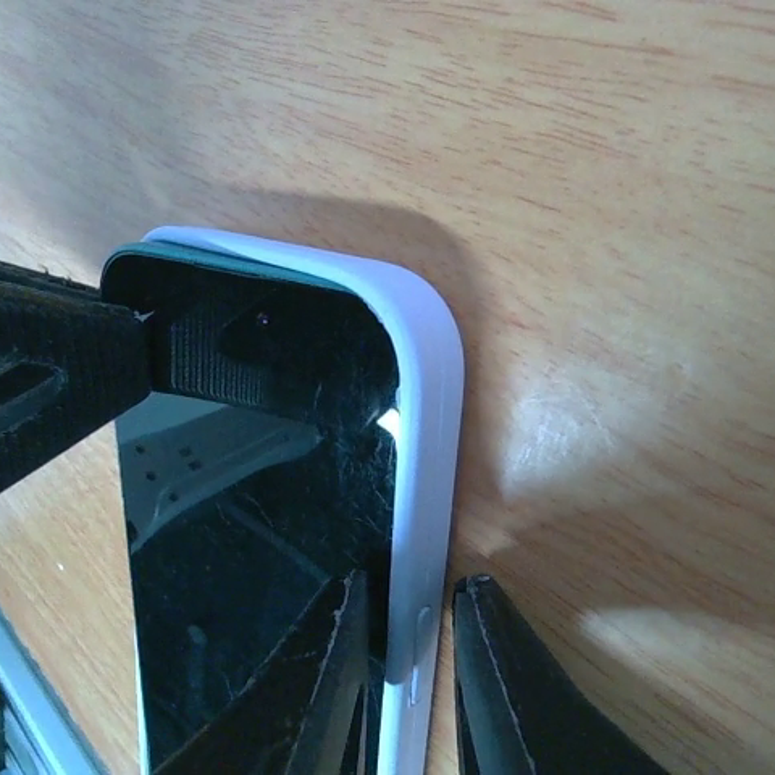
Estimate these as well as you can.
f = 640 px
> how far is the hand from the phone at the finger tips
Approximately 2.9 centimetres.
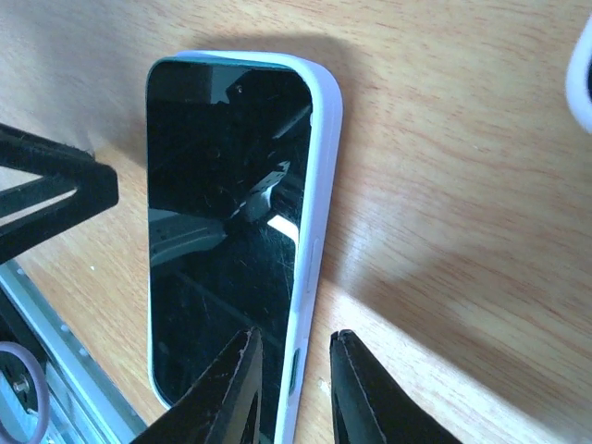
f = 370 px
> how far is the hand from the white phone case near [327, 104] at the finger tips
Approximately 6.5 centimetres.
